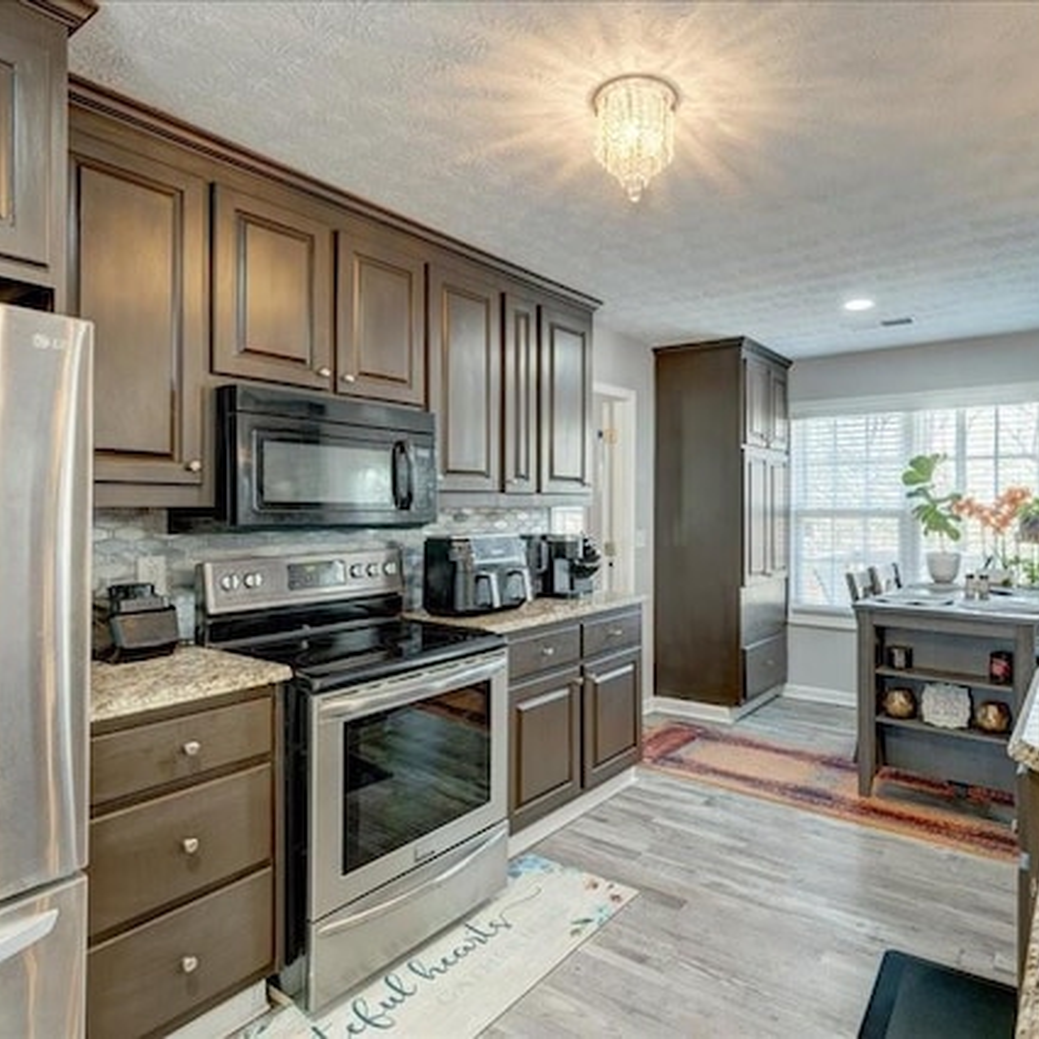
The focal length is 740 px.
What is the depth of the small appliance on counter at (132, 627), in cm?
199.6
